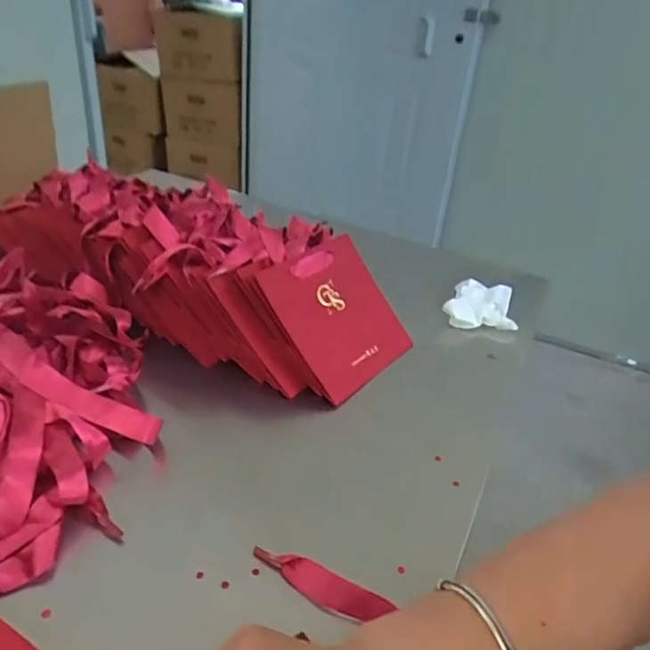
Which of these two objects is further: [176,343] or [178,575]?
[176,343]

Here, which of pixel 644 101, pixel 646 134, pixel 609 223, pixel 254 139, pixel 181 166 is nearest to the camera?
pixel 644 101

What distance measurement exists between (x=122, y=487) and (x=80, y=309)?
0.183m

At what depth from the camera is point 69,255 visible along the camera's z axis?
2.041 feet

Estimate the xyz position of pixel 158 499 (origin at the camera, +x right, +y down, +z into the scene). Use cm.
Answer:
(-13.6, 14.3, 45.2)

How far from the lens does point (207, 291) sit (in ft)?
1.711

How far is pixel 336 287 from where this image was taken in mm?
552

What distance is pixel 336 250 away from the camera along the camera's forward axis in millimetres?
560

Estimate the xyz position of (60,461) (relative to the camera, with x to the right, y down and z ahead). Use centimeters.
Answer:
(-17.7, 9.1, 37.0)

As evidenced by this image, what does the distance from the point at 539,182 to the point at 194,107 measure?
2.063 metres

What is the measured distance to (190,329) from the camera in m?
0.536

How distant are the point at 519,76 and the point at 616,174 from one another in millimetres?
283

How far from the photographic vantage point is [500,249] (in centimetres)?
71.9

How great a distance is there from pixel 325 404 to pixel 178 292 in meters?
0.180

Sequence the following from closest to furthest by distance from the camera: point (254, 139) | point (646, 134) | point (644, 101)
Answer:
point (644, 101) → point (646, 134) → point (254, 139)

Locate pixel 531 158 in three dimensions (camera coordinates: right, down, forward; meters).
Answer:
(0.186, -0.150, 0.498)

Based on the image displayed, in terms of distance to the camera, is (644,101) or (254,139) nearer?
(644,101)

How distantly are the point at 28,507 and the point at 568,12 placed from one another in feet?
1.379

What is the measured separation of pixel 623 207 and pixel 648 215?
0.157 ft

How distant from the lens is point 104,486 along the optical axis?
1.425ft

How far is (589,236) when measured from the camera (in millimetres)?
682

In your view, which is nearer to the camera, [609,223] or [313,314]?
[313,314]

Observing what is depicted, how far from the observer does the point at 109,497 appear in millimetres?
437
